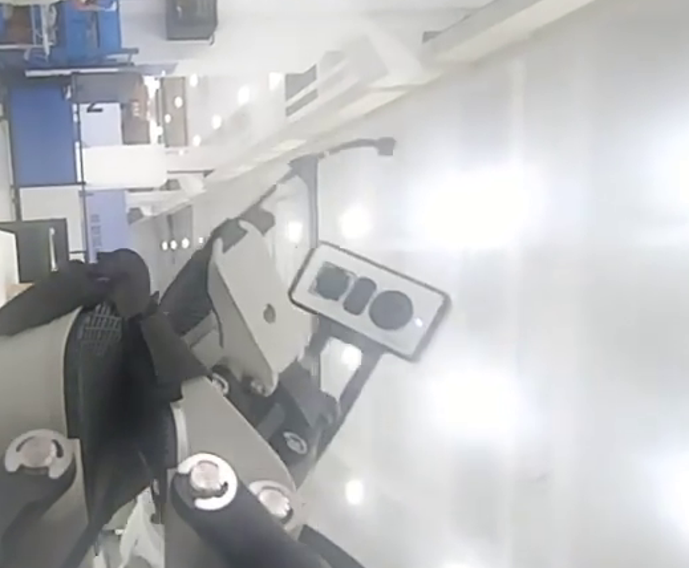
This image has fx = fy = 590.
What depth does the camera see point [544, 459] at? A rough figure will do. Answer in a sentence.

The depth at point [544, 459] is 527 centimetres.

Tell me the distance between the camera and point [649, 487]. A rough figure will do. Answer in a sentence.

The depth at point [649, 487] is 476 centimetres.

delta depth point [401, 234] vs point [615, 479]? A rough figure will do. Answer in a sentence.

With point [615, 479] set to zero depth, point [401, 234] sits at 152 centimetres.

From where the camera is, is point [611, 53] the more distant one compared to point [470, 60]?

no

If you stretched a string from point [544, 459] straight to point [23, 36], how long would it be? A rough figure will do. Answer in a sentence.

The direct distance between point [544, 459] and point [23, 36] works out to 579 centimetres.

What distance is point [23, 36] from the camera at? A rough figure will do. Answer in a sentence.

From where the picture was taken, point [23, 36] is about 512 centimetres away.

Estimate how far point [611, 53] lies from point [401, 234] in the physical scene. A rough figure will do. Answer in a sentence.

Between point [401, 234] and point [611, 53], the distance is 212 centimetres.

